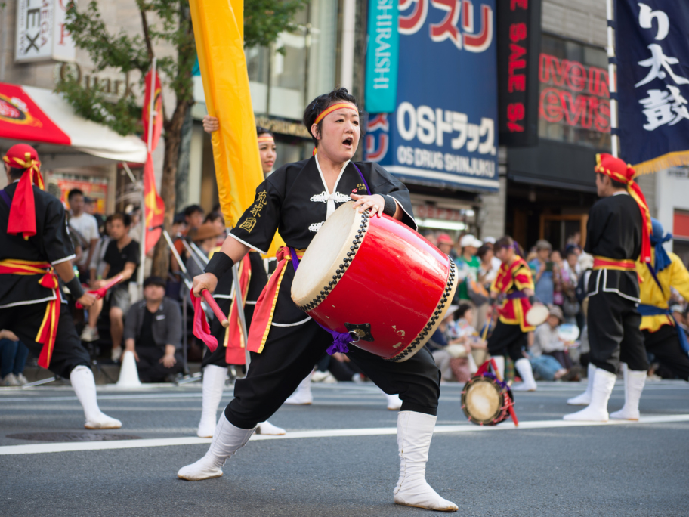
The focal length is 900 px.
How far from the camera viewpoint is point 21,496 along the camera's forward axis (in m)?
3.80

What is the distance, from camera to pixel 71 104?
475 inches

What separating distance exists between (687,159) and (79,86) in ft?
25.2

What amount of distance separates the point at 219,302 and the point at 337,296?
8.71ft

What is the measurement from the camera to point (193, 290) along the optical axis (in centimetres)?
385

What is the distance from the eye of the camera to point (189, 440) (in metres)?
5.60

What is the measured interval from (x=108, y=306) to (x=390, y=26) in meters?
10.8

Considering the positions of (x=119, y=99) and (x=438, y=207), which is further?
(x=438, y=207)

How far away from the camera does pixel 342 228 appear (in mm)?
3574

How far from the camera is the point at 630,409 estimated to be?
7.73m

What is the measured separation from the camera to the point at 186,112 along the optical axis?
42.9 ft

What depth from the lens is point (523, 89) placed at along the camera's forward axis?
21.3 meters

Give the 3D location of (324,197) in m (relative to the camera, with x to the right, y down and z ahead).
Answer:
(-0.09, -0.27, 3.99)

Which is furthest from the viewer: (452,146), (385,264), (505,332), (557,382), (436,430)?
(452,146)

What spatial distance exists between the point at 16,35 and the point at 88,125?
325cm

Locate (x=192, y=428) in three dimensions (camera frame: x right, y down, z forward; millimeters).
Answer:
(-1051, 1176, 6200)

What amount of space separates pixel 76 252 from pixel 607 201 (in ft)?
20.3

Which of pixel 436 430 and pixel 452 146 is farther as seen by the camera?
pixel 452 146

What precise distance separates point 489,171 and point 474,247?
7.27 meters

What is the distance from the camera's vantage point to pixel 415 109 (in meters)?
19.9

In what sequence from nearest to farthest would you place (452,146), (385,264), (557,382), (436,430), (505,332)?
(385,264) < (436,430) < (505,332) < (557,382) < (452,146)

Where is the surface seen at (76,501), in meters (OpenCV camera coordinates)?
(-1.12, 1.01, 3.74)

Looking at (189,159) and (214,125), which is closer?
(214,125)
